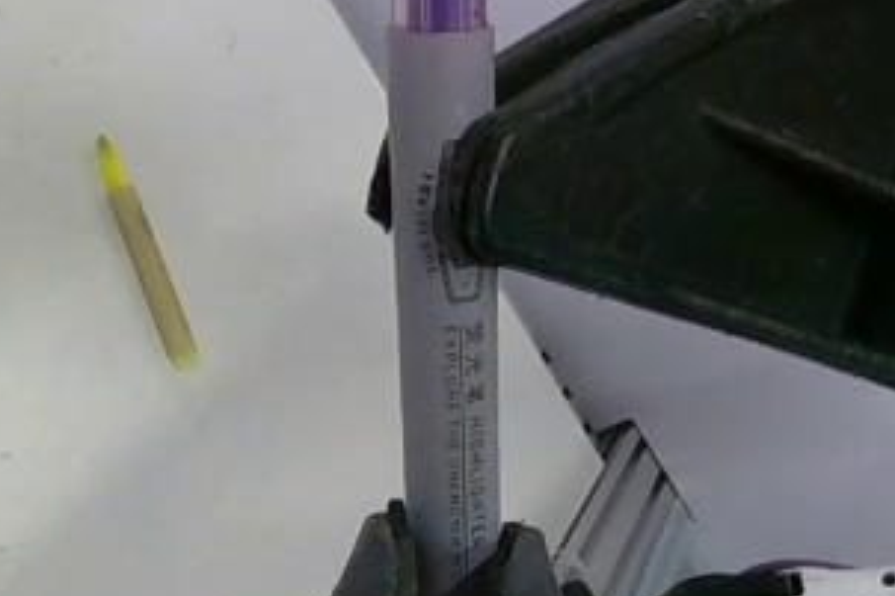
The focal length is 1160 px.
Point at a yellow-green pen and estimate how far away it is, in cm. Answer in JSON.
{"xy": [161, 298], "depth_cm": 48.2}
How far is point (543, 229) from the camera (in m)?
0.122
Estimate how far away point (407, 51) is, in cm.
11.2
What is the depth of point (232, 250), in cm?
54.2
